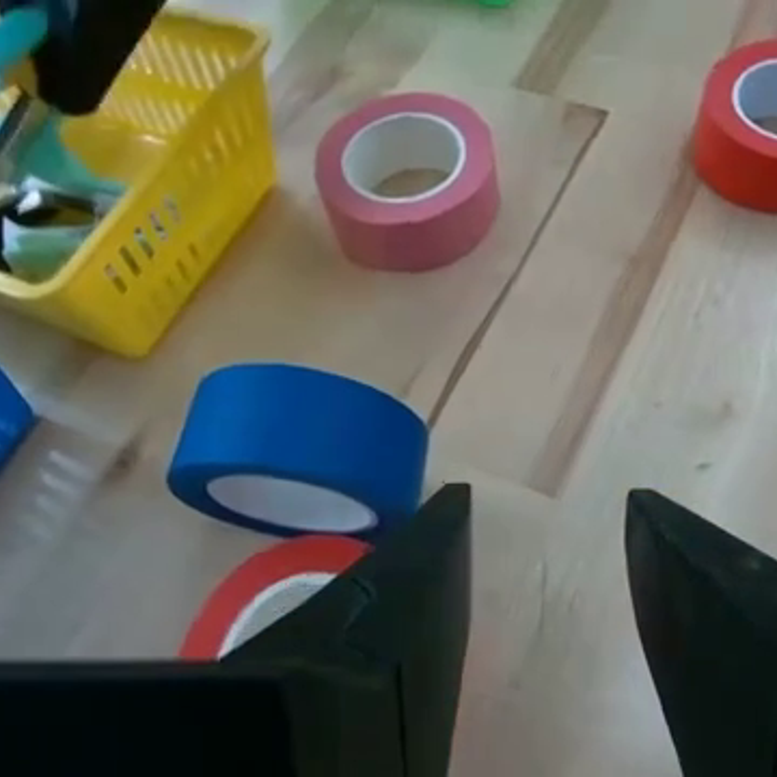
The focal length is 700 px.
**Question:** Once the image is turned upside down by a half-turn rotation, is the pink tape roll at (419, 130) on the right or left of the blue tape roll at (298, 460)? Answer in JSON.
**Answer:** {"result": "left"}

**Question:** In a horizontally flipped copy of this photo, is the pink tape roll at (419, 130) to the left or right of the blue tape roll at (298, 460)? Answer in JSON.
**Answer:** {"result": "left"}

